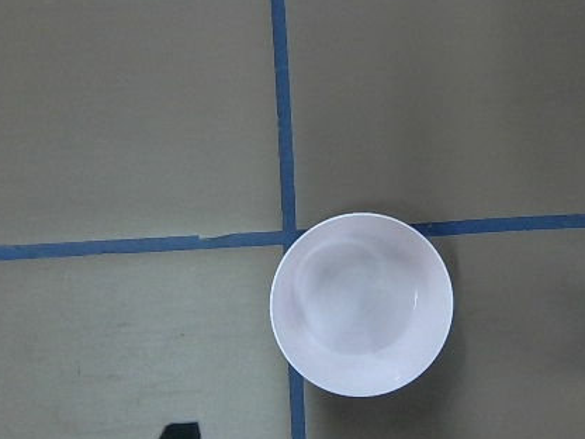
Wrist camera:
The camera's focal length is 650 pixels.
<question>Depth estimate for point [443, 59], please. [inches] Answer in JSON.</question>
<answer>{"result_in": 18.3}</answer>
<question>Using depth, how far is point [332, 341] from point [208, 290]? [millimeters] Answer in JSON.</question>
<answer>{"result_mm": 95}</answer>
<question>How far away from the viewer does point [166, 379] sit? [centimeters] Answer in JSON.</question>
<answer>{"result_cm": 47.5}</answer>
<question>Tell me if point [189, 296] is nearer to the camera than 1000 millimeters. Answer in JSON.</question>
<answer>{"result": true}</answer>
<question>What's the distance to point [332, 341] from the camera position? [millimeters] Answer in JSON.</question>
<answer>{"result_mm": 469}</answer>
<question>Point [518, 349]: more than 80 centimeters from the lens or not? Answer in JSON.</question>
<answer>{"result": false}</answer>
